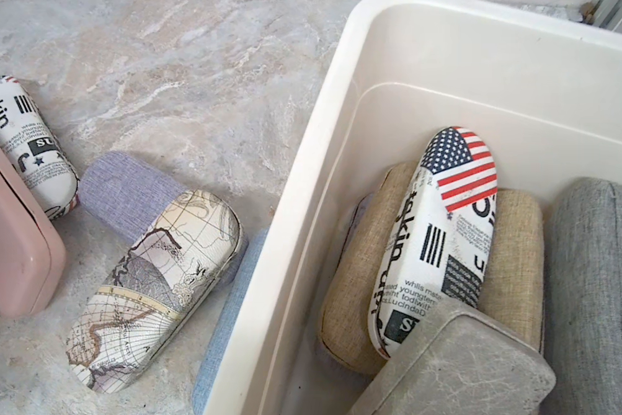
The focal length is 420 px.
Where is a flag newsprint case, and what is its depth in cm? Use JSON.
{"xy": [443, 231], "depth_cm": 25.4}
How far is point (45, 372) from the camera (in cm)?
32.5
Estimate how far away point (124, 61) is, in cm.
46.5
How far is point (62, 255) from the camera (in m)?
0.32
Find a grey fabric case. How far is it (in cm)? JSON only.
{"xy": [597, 309], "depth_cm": 23.8}
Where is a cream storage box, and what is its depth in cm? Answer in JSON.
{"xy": [481, 10], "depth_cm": 24.2}
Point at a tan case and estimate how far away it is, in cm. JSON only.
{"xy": [358, 278], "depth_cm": 27.3}
